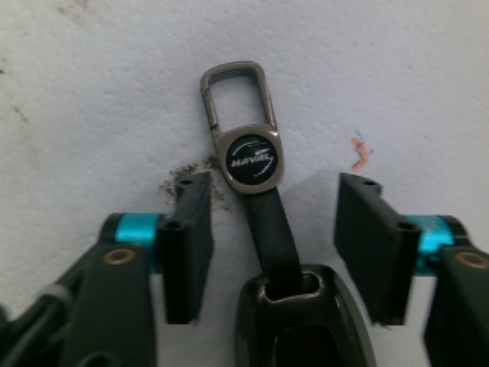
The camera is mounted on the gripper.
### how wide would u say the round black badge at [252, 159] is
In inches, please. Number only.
0.6

